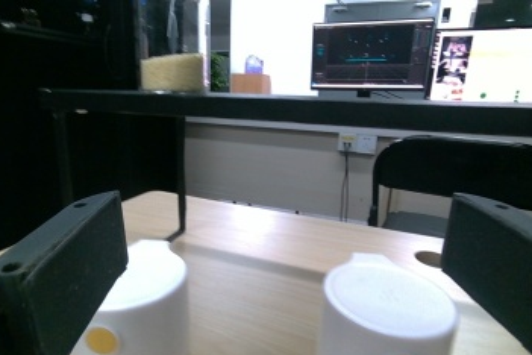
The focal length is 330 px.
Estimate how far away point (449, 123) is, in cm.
18.4
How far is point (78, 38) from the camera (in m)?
1.366
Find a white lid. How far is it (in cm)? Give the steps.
Pixel: (384, 298)
Opposite edges: (334, 270), (445, 331)
Apparent span = √((445 - 334)² + (331 - 270)²) = 127 px
True span ≈ 5.6 cm
Depth = focal length × true span / apparent span = 330 × 5.6 / 127 = 14.6 cm
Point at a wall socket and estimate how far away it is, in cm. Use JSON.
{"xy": [361, 141], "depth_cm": 150.2}
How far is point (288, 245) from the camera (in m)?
0.489
